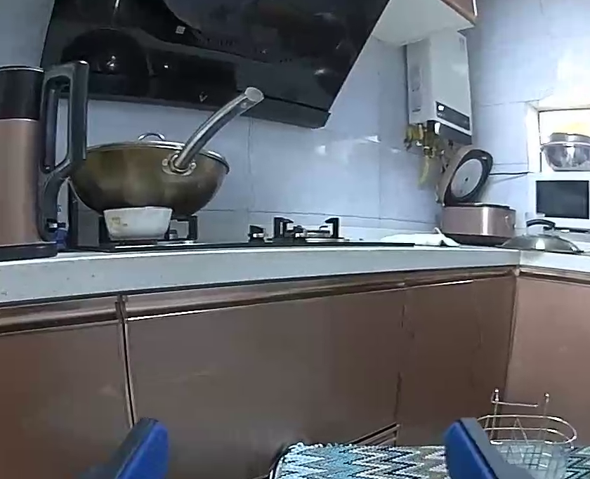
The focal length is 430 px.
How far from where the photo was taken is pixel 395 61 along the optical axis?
67.40 inches

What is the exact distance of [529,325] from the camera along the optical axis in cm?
118.5

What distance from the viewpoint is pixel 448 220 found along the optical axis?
174.5cm

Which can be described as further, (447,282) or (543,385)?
(543,385)

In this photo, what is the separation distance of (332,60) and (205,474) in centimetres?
113.9

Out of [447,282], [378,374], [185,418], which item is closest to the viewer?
[185,418]

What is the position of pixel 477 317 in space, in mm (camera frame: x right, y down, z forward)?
(492, 198, 1073)

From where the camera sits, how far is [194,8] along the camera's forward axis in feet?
2.694

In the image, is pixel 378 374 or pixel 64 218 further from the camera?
pixel 378 374

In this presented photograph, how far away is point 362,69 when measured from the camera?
5.240ft

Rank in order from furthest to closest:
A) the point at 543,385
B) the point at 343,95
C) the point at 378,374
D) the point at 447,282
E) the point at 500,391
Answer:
the point at 343,95 → the point at 500,391 → the point at 543,385 → the point at 447,282 → the point at 378,374

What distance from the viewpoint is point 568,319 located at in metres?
1.086

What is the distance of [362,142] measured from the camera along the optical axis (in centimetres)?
159.4

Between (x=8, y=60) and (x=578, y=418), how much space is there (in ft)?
6.095

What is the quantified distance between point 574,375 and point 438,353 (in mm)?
522

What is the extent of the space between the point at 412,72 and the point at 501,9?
70.8 centimetres

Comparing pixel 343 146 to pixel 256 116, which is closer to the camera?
pixel 256 116

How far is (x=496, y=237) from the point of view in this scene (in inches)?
62.52

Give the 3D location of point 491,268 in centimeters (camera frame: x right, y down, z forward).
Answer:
(54.3, 6.8, 110.9)

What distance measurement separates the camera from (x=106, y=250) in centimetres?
61.1

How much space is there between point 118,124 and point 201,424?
2.668 feet

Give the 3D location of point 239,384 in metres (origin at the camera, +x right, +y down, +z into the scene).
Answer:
(-0.084, 0.216, 0.619)

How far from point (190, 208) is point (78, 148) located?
34.9 centimetres
